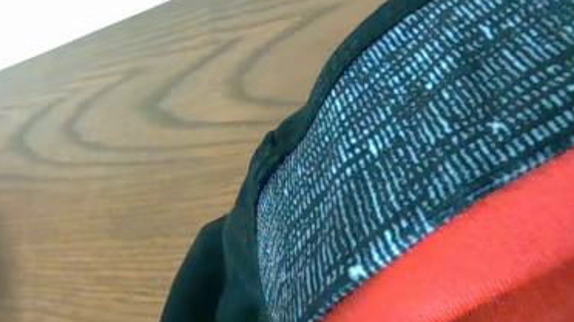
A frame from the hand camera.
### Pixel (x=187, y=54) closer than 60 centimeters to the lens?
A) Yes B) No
A)

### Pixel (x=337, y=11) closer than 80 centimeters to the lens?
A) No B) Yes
B)

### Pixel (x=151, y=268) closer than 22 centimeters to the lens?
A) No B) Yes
A)

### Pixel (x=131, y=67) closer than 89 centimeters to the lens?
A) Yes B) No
A)

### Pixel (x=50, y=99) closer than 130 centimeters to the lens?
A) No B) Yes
B)

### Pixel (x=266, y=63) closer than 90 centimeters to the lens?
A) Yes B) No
A)

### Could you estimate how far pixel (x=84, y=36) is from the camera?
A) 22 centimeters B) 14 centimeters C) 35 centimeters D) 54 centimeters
D)

